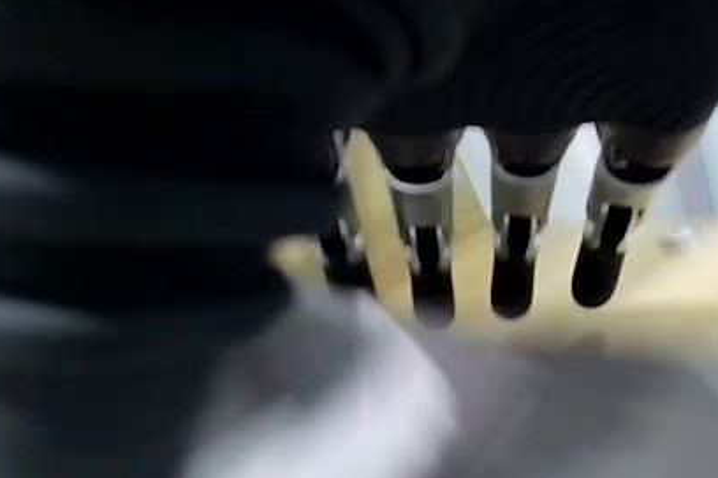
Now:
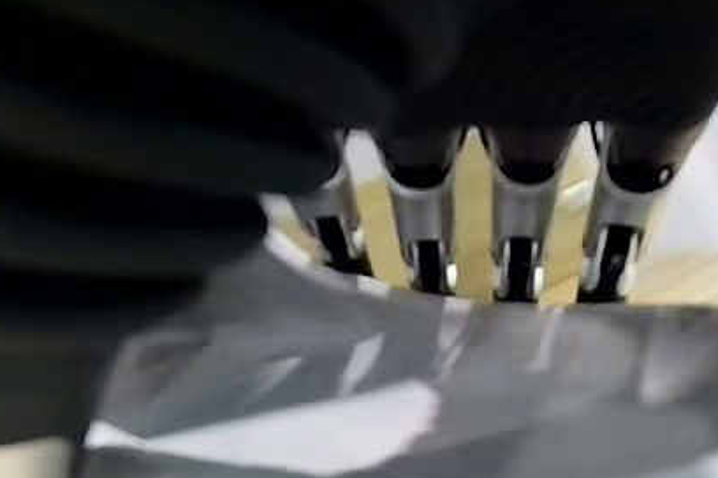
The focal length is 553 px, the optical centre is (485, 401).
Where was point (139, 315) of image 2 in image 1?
on the gripper
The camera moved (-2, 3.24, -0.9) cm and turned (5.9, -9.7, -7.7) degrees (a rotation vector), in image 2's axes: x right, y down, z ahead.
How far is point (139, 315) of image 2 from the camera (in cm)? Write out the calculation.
In image 1: it moves with the camera, so can't triangulate
Depth by eye: about 6.3 cm
